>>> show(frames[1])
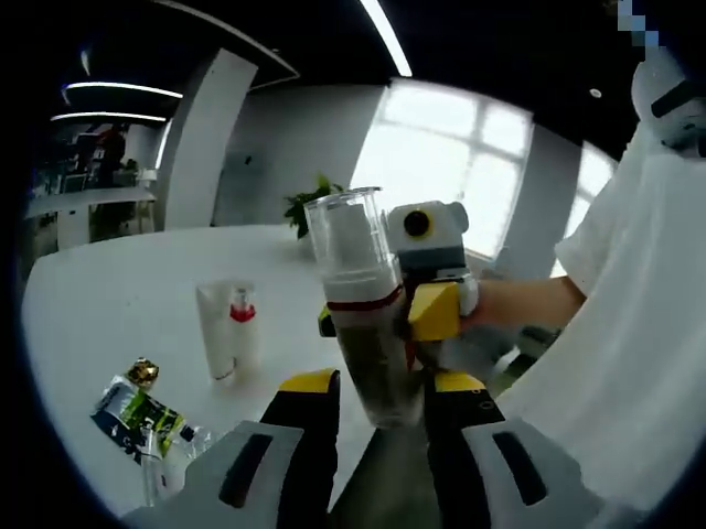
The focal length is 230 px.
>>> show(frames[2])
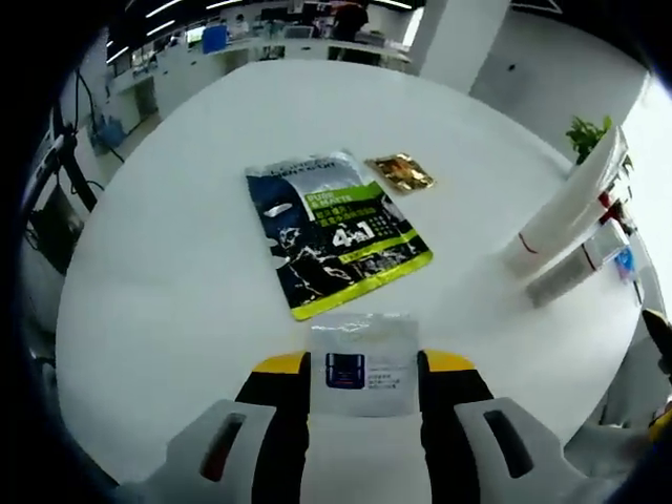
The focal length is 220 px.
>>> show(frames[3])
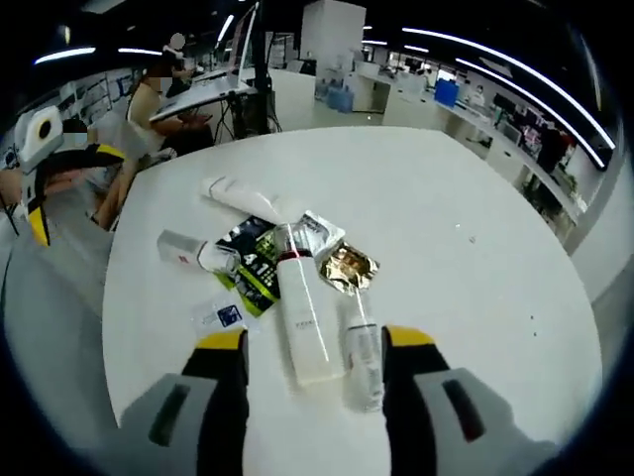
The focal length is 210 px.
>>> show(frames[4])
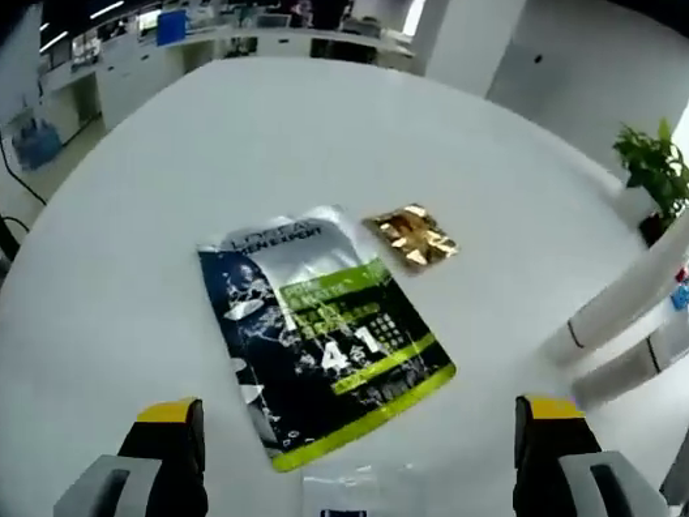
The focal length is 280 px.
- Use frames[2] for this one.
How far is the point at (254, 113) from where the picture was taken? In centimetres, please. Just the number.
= 26
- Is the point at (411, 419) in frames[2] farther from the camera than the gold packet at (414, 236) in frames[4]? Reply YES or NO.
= NO
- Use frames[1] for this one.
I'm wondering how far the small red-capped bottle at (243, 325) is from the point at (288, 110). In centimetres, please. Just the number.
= 315
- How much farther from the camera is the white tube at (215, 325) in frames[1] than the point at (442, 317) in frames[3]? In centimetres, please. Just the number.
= 4
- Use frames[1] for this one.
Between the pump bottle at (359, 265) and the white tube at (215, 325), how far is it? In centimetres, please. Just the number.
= 27
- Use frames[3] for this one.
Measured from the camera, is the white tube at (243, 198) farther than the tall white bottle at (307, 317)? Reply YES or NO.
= YES
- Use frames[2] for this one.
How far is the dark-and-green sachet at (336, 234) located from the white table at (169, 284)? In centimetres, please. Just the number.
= 14
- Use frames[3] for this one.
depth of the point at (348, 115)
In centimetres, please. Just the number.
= 291
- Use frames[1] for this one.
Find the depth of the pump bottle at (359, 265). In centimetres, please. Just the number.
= 8
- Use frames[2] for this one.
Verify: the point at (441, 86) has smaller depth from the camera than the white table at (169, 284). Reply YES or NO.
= NO
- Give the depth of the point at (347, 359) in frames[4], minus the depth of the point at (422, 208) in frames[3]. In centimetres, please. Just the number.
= -19
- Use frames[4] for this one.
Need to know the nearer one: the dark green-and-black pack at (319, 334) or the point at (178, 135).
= dark green-and-black pack at (319, 334)
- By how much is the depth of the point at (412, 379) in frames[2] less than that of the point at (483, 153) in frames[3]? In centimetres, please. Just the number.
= 264
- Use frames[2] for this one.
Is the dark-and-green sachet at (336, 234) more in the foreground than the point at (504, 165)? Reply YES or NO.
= YES
